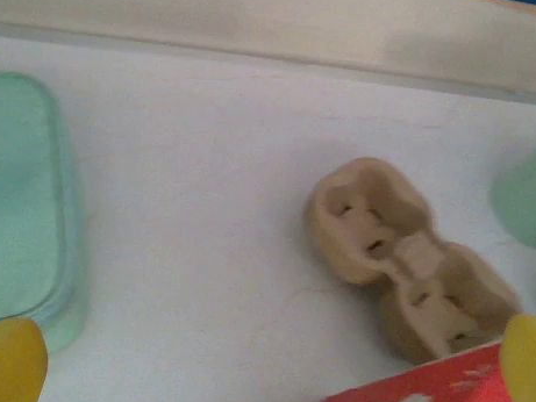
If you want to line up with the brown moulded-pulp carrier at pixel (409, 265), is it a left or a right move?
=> Right
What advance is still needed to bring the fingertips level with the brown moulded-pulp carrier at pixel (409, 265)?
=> 25.1 centimetres
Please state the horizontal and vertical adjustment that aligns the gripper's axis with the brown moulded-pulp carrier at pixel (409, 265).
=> 12.2 centimetres right, then 17.2 centimetres down
